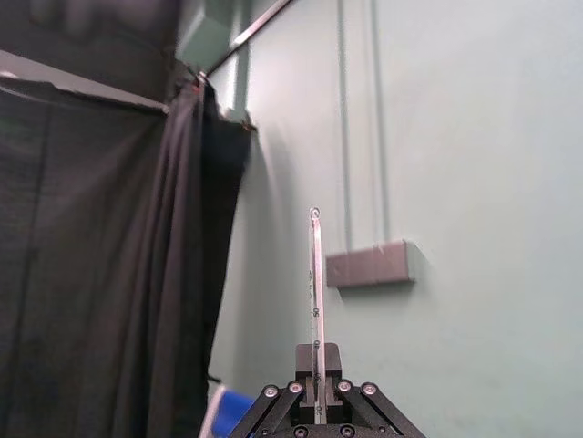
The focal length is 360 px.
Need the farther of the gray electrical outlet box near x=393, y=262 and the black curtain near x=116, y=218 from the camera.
The black curtain.
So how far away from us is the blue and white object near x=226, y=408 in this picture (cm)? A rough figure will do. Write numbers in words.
Sixty-one centimetres.
